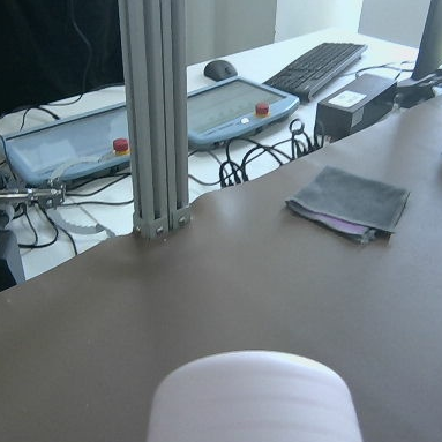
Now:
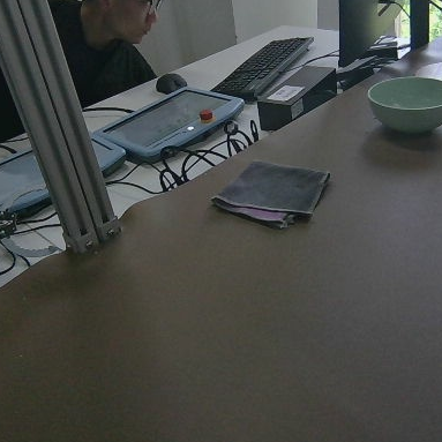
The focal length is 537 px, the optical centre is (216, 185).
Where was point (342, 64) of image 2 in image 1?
[415, 77]
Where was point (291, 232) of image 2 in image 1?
[370, 249]
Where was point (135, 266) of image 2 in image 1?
[207, 260]
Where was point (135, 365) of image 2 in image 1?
hidden
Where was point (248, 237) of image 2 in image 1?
[326, 247]
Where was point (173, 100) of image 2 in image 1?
[225, 89]
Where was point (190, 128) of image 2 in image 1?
[245, 121]
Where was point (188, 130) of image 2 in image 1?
[242, 123]
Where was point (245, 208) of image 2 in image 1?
[322, 215]
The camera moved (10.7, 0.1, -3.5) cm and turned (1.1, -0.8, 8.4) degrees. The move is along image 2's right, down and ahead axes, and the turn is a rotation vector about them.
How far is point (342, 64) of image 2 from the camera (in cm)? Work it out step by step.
In image 1: (415, 77)
Lens distortion: small
Without the rotation = (415, 77) rotated by (-1.1, 0.8, -8.4) degrees = (405, 59)
Disparity in x = 405 - 342 = 63 px
Pixels from centre = 405 - 216 = 189 px
Depth = (focal length * move right - pixels from centre * move ahead) / disparity = (537 * 10.7 - 189 * (-3.5)) / 63 = (5745.9 - (-661.5)) / 63 = 6407.4 / 63 = 101.7 cm
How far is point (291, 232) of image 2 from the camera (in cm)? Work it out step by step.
In image 1: (370, 249)
Lens distortion: small
Without the rotation = (370, 249) rotated by (-1.1, 0.8, -8.4) degrees = (387, 236)
Disparity in x = 387 - 291 = 96 px
Pixels from centre = 387 - 216 = 171 px
Depth = (focal length * move right - pixels from centre * move ahead) / disparity = (537 * 10.7 - 171 * (-3.5)) / 96 = (5745.9 - (-598.5)) / 96 = 6344.4 / 96 = 66.1 cm
